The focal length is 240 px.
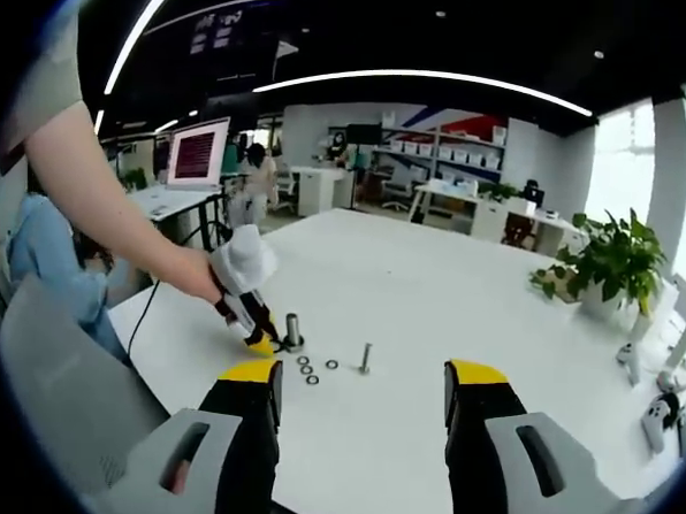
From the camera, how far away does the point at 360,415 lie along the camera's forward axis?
0.266 meters

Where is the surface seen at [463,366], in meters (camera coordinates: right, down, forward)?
(0.053, 0.049, 0.091)

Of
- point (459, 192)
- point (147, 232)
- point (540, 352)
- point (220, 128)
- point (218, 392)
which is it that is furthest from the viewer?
point (459, 192)

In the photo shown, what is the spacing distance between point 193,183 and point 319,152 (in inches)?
216.83

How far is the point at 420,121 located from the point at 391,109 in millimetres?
720

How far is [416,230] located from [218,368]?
957 millimetres

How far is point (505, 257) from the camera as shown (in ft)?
2.738

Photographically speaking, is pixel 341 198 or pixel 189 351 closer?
pixel 189 351

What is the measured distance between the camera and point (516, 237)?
3034 millimetres

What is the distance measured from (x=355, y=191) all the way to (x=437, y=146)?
2.137m

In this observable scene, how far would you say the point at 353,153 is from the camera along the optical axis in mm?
3987

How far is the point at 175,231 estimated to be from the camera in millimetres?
1864

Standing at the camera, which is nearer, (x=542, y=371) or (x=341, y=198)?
(x=542, y=371)

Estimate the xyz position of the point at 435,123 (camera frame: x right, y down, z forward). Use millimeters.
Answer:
(1971, -2903, 4432)

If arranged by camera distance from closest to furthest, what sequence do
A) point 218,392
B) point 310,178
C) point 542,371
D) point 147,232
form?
point 218,392 < point 147,232 < point 542,371 < point 310,178

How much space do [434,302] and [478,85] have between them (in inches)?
221.28

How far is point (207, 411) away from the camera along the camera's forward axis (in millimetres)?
61

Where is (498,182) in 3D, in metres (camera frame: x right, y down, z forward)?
(3.146, -1.529, 4.047)

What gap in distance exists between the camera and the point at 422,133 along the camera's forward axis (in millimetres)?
4582

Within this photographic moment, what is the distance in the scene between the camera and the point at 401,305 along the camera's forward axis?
512mm

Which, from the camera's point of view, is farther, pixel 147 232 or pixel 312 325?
pixel 312 325

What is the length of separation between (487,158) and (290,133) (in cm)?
489.6

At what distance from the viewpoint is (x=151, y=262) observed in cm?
21.7
